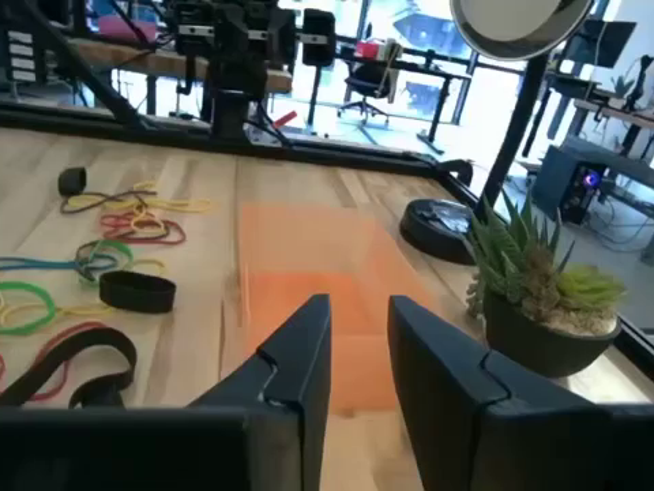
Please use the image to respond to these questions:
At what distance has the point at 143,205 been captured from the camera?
1.623 feet

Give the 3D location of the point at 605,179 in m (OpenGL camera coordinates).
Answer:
(2.124, 0.504, -3.351)

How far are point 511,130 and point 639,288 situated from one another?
268.4 centimetres

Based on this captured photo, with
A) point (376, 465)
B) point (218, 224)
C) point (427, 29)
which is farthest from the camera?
point (427, 29)

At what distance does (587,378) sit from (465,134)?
15.760ft

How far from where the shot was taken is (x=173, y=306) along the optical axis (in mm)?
349

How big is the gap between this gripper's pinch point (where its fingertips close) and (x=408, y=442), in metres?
0.20

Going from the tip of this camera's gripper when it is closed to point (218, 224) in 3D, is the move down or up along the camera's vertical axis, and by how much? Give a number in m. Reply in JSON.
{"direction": "up", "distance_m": 0.041}

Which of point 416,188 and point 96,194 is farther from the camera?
point 416,188

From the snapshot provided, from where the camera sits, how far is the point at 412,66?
14.094 feet

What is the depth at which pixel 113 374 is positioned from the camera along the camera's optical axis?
0.919 feet

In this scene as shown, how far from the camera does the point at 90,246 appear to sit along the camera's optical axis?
40.2 centimetres

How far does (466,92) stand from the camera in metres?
4.67

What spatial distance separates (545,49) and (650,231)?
376.1cm

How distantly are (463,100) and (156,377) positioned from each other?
4.96 meters

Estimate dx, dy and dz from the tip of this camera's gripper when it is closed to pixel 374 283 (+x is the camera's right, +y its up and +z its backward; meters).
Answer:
(0.031, -0.015, -0.288)

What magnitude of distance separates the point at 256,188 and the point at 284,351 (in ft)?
1.79

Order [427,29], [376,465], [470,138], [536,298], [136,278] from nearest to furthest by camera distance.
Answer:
1. [376,465]
2. [536,298]
3. [136,278]
4. [427,29]
5. [470,138]

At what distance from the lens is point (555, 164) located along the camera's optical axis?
3.37 meters

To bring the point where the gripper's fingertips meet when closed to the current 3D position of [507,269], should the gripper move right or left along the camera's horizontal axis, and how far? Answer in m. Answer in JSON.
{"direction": "right", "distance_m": 0.125}

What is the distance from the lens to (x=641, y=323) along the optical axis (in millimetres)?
2238

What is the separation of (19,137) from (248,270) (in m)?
0.45

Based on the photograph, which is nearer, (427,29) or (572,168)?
(572,168)

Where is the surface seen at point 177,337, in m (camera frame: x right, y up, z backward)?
(-0.108, -0.066, -0.321)

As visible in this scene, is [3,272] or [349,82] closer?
[3,272]

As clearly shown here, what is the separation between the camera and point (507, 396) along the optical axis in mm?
62

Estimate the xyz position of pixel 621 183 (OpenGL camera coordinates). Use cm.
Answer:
(234.2, 49.2, -348.7)
